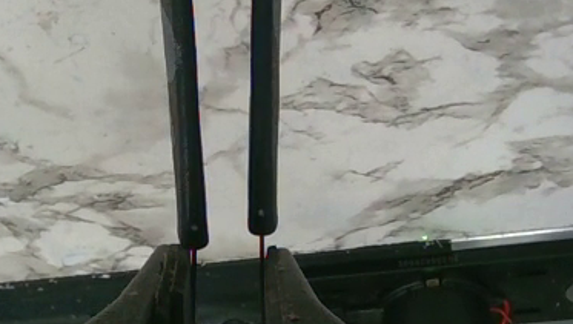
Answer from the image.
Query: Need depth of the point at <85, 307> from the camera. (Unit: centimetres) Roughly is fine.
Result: 43
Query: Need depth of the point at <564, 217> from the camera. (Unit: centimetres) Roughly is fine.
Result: 36
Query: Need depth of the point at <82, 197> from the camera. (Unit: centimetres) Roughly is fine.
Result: 35
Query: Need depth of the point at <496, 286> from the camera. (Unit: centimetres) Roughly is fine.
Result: 39
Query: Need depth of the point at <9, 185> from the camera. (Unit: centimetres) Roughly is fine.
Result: 35
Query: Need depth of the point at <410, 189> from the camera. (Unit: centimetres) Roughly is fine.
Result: 35
